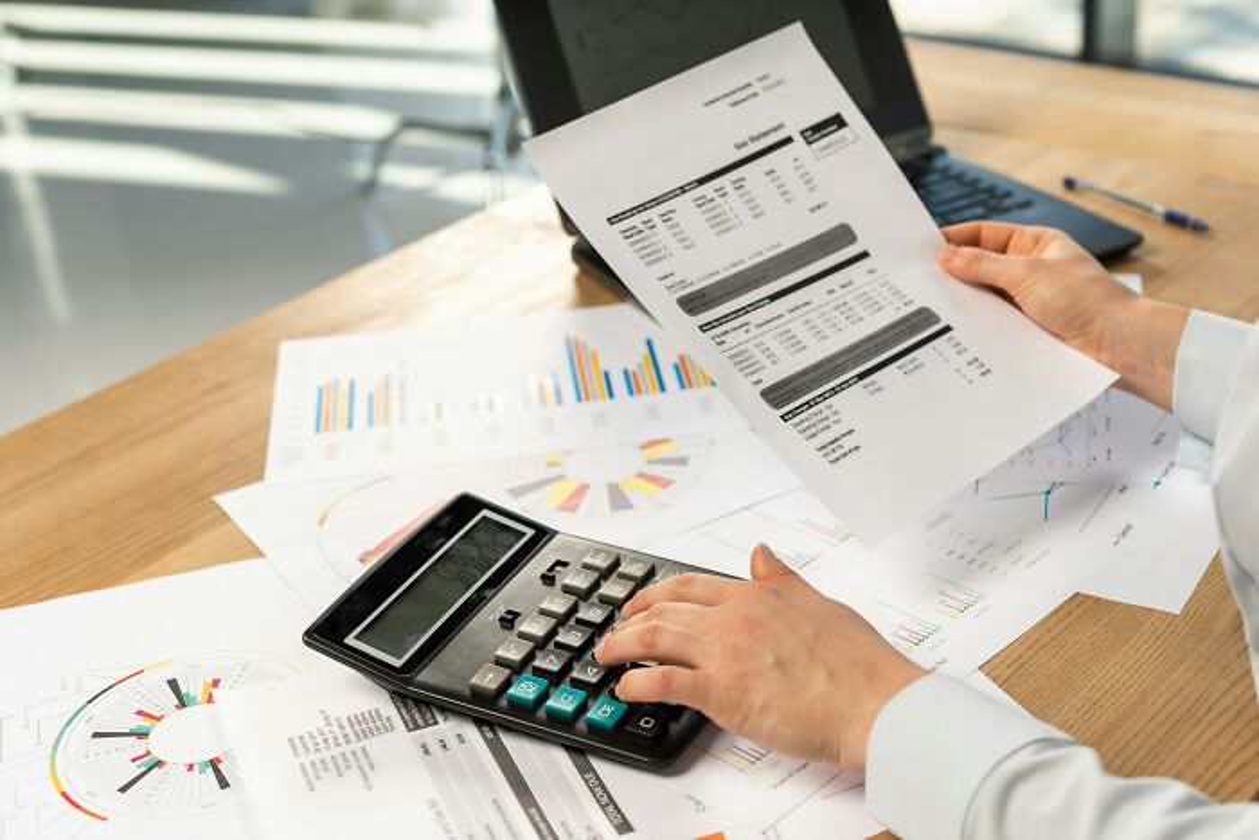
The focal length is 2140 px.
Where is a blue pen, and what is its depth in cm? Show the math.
Position in the image: (1139, 204)
Endpoints: (1063, 178), (1209, 229)
Apparent size = sqrt((1209 - 1063)^2 + (229 - 178)^2) = 155 px
Real size ≈ 11.7 cm
Distance from the camera = focal length * real size / apparent size = 2140 * 11.7 / 155 = 161.5 cm
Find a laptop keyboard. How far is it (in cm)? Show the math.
Position in the image: (961, 193)
Endpoints: (905, 173), (1029, 205)
Apparent size = sqrt((1029 - 905)^2 + (205 - 173)^2) = 128 px
Real size ≈ 9.8 cm
Distance from the camera = focal length * real size / apparent size = 2140 * 9.8 / 128 = 163.8 cm
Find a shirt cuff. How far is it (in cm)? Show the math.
Position in the image: (1205, 369)
Endpoints: (1193, 432), (1218, 315)
Apparent size = sqrt((1218 - 1193)^2 + (432 - 315)^2) = 120 px
Real size ≈ 7.4 cm
Distance from the camera = focal length * real size / apparent size = 2140 * 7.4 / 120 = 132.0 cm
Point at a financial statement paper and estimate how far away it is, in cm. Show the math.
Position in the image: (812, 283)
Endpoints: (623, 99), (1000, 461)
Apparent size = sqrt((1000 - 623)^2 + (461 - 99)^2) = 523 px
Real size ≈ 32.5 cm
Distance from the camera = focal length * real size / apparent size = 2140 * 32.5 / 523 = 133.0 cm
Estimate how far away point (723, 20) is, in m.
1.592
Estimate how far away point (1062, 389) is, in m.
1.313
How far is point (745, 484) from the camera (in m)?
1.325
